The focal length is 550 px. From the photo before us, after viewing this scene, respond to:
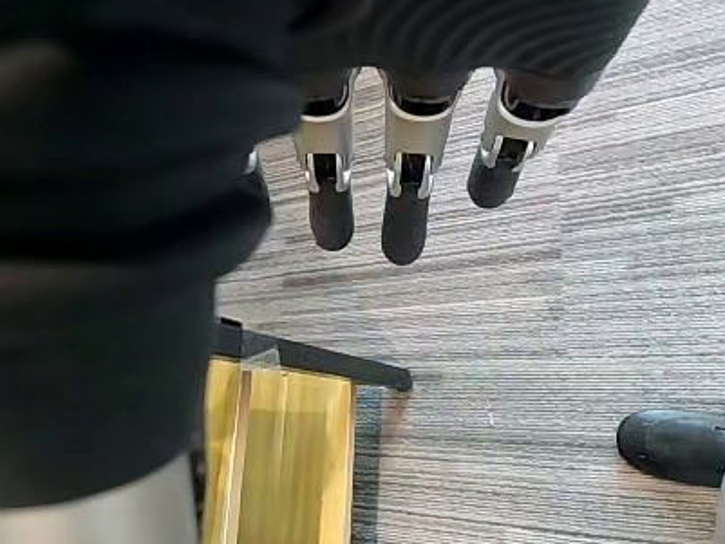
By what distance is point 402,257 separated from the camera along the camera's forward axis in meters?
0.185

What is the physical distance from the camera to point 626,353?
22.25 inches

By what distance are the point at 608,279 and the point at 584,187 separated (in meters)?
0.111

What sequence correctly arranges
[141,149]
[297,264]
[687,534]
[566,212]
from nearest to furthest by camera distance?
1. [141,149]
2. [687,534]
3. [566,212]
4. [297,264]

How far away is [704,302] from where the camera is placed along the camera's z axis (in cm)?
54.0

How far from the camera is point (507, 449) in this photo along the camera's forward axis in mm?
605

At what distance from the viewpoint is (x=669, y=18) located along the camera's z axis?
61.7 centimetres

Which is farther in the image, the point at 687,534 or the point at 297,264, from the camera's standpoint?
the point at 297,264

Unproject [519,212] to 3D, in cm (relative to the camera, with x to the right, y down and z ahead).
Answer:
(18.9, -7.0, 65.4)

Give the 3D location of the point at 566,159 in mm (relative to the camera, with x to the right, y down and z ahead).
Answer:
(240, -131, 640)

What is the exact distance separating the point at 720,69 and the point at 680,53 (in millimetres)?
46

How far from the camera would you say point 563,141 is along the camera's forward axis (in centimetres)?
64.7

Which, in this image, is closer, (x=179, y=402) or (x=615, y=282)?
(x=179, y=402)

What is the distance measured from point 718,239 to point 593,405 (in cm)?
20.9

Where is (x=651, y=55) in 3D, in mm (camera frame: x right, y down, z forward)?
(329, -246, 618)

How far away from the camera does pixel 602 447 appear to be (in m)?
0.558

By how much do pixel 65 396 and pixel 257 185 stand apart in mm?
29

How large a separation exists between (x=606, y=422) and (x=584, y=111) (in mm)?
353

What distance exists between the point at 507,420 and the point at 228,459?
315 millimetres

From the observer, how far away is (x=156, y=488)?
2.41 inches

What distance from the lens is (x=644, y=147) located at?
599 mm

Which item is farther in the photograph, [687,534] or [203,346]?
[687,534]

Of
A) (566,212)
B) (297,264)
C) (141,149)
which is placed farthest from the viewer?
(297,264)
